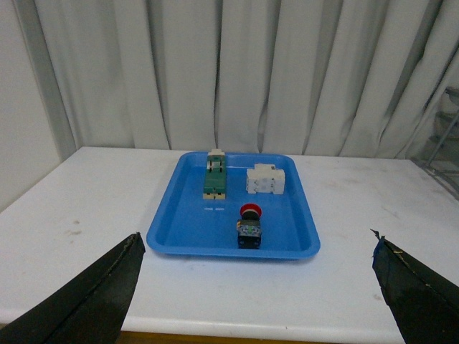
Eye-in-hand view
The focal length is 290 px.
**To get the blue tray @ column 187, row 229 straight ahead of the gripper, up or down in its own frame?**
Down.

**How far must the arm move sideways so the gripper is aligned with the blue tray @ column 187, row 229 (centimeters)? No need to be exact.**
Left: 8 centimeters.

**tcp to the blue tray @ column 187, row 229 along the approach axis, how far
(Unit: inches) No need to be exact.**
12 inches.

